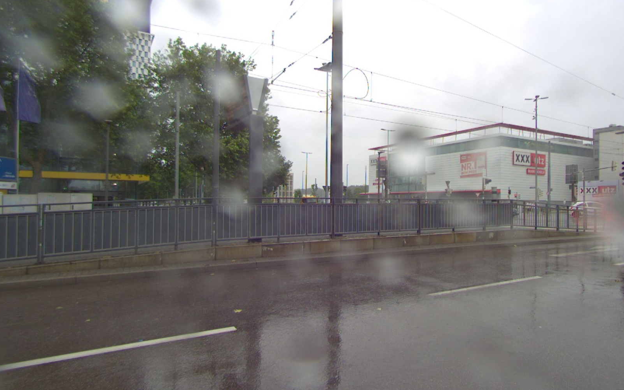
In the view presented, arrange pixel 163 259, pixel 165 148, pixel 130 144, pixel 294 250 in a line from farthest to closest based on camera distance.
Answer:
pixel 165 148
pixel 130 144
pixel 294 250
pixel 163 259

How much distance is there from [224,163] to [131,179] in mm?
23739

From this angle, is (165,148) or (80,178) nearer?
(165,148)

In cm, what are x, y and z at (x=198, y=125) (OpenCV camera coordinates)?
(-1143, -677, 3901)

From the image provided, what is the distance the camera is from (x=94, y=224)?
686cm

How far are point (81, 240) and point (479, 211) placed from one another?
35.0ft

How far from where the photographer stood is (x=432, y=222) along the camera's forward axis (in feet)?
35.7

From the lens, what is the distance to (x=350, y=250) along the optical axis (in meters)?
8.85

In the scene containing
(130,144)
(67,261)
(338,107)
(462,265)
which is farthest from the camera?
(130,144)

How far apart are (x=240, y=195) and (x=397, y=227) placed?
14.8 ft

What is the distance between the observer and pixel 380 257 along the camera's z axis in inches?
363

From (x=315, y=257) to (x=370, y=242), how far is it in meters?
1.89

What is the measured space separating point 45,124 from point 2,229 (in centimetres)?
3199

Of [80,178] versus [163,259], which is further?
[80,178]

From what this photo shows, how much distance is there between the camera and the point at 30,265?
6316mm

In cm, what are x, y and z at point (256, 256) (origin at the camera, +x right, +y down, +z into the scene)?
(-115, 124, 805)

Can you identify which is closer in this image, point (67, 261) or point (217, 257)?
point (67, 261)

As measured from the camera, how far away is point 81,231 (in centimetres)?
682

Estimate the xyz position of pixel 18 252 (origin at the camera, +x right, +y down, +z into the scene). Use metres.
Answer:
(-4.71, 0.89, 6.34)

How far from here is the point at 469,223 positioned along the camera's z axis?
1166 centimetres

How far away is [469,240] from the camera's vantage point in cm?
1106

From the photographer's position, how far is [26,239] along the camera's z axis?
6415 millimetres

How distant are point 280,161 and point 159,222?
174 feet
